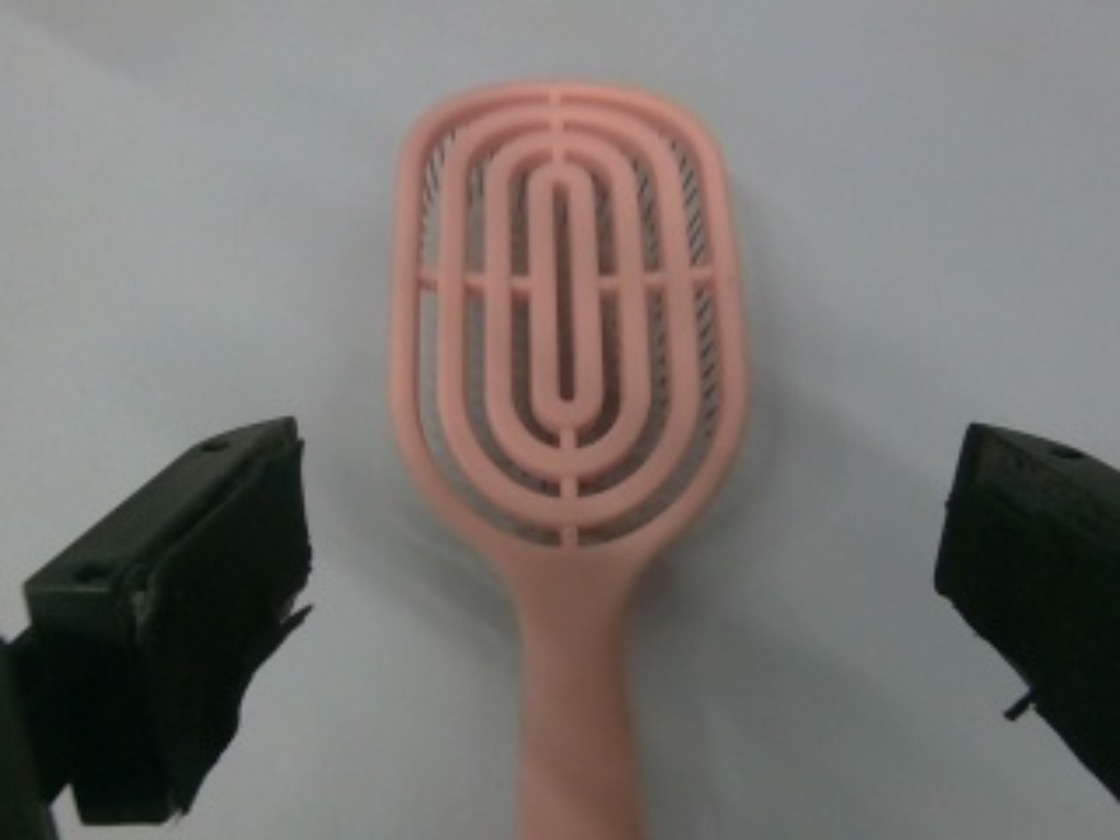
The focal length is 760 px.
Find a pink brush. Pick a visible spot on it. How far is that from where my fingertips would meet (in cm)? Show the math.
Where the fingertips would meet: pixel (605, 463), depth ≈ 11.2 cm
Pink brush: pixel (568, 348), depth ≈ 16.0 cm
Forward = object depth - fingertip depth = 16.0 - 11.2 = 4.8 cm
Right of the fingertips ≈ -0.4 cm
Down from the fingertips ≈ -2.1 cm
Distance = √(forward² + right² + down²) = √(4.8² + (-0.4)² + (-2.1)²) = 5.3 cm
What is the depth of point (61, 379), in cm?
18.4
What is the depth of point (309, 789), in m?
0.161
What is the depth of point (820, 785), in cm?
16.4
